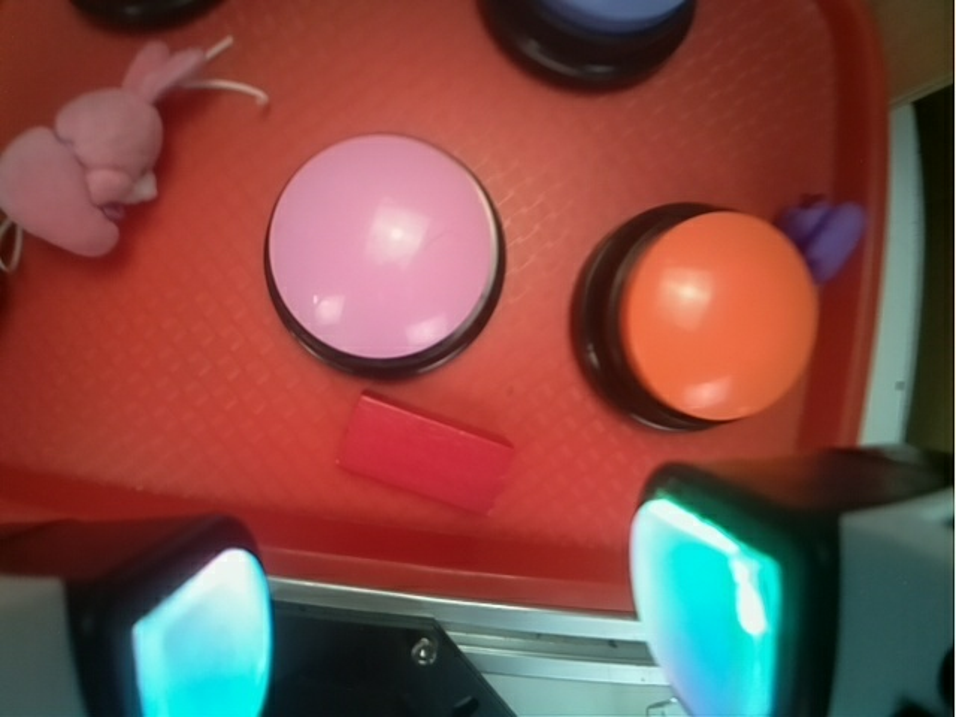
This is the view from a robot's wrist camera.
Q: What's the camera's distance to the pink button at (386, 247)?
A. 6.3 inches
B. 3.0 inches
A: A. 6.3 inches
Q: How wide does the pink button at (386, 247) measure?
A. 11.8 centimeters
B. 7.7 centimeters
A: B. 7.7 centimeters
